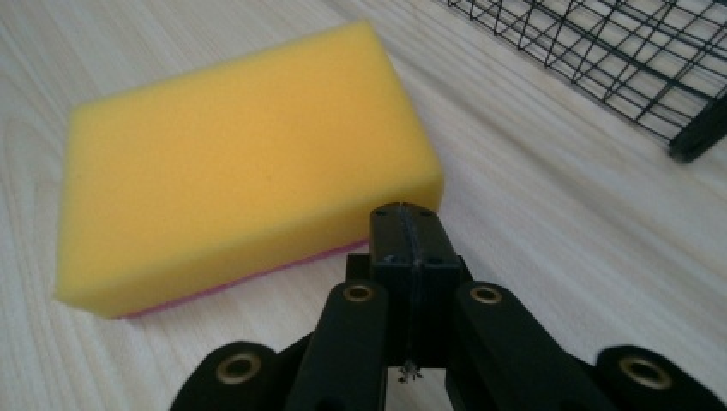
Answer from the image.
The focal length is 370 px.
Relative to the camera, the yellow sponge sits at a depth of 10.8 cm.
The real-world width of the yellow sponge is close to 7.0 cm.
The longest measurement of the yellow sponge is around 10.7 cm.
